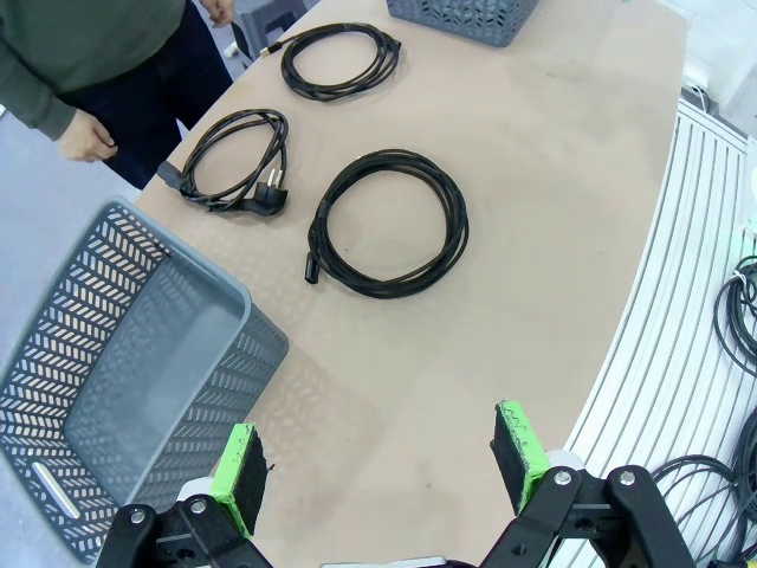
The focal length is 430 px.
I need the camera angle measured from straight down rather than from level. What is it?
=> 20°
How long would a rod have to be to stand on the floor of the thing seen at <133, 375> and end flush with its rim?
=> 4.8 inches
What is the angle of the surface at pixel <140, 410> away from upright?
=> 90°
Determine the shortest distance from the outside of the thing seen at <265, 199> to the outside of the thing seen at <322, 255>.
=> 1.5 inches
